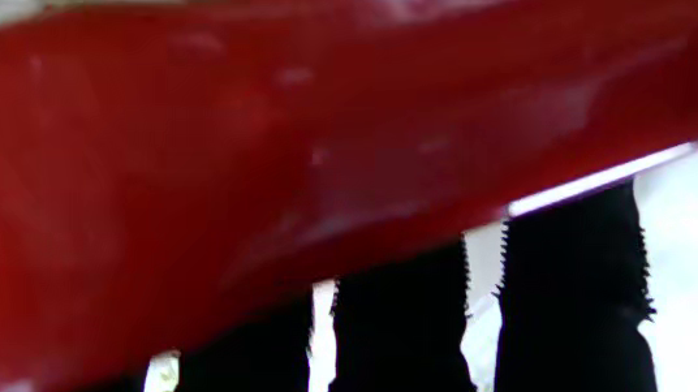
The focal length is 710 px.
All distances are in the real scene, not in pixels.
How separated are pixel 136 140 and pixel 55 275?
1.5 centimetres

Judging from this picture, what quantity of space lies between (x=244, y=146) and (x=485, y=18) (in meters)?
0.028

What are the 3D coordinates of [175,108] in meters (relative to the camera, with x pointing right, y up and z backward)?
(-0.017, 0.009, -0.070)

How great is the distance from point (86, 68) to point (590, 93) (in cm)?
5.1

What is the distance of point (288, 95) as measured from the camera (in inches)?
2.78

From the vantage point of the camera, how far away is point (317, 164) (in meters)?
0.072

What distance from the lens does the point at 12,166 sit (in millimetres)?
69

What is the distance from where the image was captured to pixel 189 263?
0.073 meters

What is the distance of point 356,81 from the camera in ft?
0.233

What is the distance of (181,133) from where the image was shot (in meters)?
0.070

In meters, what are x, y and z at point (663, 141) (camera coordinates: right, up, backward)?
(0.036, 0.006, -0.078)

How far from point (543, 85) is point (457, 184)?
14 mm

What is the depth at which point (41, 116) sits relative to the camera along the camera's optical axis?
6.9cm

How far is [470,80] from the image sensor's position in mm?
71

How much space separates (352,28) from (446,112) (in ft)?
0.042

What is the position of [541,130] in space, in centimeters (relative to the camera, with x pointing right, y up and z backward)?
(2.0, 0.7, -7.4)

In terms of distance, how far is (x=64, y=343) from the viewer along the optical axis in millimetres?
73
